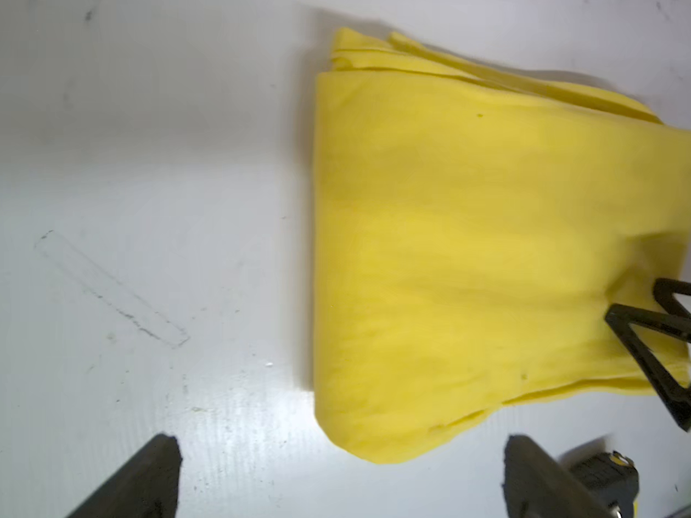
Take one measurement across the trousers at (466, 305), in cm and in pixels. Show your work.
Actual size ≈ 26.6 cm
Opposite edges: (430, 450), (525, 76)
Apparent size = √((525 - 430)² + (450 - 76)²) = 386 px
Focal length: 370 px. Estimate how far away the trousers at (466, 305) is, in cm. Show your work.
Distance = focal length × actual size / apparent size = 370 × 26.6 / 386 = 25.5 cm
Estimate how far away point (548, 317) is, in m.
0.281
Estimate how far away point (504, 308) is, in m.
0.264
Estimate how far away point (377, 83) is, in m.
0.214
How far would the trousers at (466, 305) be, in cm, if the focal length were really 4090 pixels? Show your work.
Distance = focal length × actual size / apparent size = 4090 × 26.6 / 386 = 281.8 cm
